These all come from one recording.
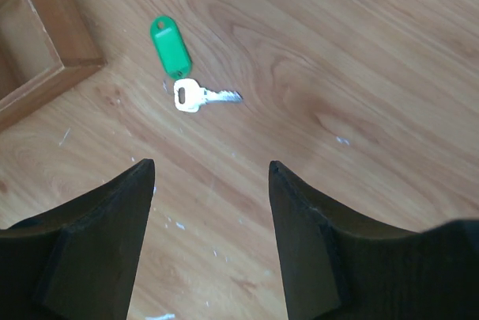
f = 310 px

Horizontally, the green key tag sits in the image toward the left.
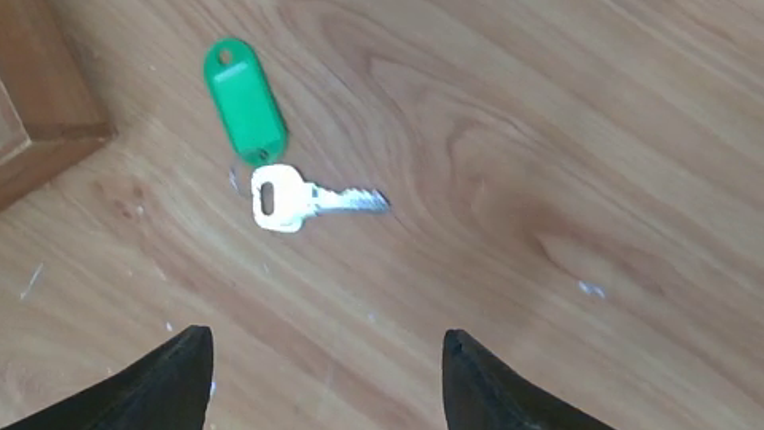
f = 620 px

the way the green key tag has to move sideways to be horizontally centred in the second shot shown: right.
